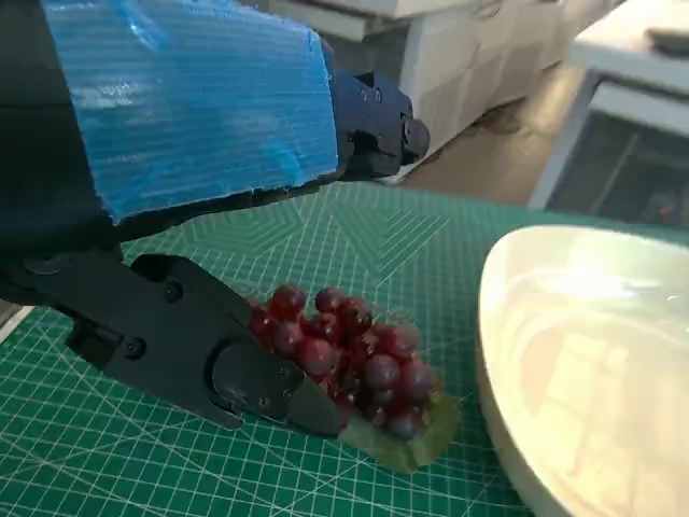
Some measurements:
The red grapes near (350, 361) lie at roughly 8.6 inches from the camera.
In this image, the depth of the spot at pixel (420, 484) is roughly 8.6 inches.
The camera is separated from the green leaf near (404, 444) by 8.9 inches.
Between the spot at pixel (381, 377) and the spot at pixel (33, 373), the lens is nearest to the spot at pixel (381, 377).
In camera coordinates, the spot at pixel (318, 268) has a depth of 13.4 inches.
The camera depth at the spot at pixel (664, 399) is 10.5 inches.
Measured in 3D, the distance from the red grapes near (350, 361) to the green leaf near (404, 444) is 2.2 inches.
